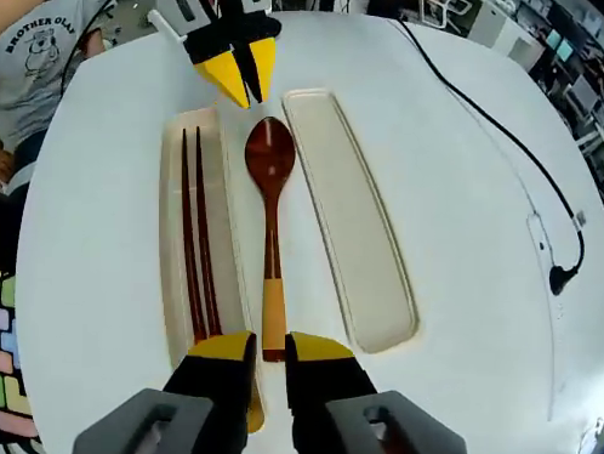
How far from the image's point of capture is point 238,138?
0.211m

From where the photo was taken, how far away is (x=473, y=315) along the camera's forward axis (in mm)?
178

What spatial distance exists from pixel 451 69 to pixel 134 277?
52.2cm

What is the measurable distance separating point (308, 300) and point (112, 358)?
0.512 ft

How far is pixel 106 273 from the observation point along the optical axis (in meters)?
0.155

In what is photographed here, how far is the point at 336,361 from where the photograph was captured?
3.24 inches

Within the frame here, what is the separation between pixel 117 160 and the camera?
191 mm

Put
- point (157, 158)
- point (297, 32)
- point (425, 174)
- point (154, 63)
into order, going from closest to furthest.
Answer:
point (157, 158) → point (425, 174) → point (154, 63) → point (297, 32)

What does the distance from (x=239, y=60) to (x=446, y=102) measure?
0.915 feet

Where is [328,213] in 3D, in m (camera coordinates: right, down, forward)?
(0.020, -0.011, 0.195)

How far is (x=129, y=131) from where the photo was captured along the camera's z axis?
20.4 centimetres

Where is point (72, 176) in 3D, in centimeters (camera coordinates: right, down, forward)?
(-23.4, -5.1, 17.9)

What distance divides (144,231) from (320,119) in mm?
187

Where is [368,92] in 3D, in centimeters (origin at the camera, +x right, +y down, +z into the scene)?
(7.9, -15.1, 25.6)

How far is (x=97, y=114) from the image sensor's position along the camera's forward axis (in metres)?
0.211

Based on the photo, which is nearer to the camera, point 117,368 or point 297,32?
point 117,368

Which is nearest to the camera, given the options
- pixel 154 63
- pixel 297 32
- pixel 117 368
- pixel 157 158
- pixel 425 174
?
pixel 117 368

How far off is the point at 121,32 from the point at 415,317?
9.408 feet

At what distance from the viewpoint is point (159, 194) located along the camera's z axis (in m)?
0.175

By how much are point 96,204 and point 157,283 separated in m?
0.101

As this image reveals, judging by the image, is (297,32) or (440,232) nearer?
(440,232)

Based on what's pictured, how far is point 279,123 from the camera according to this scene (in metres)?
0.204
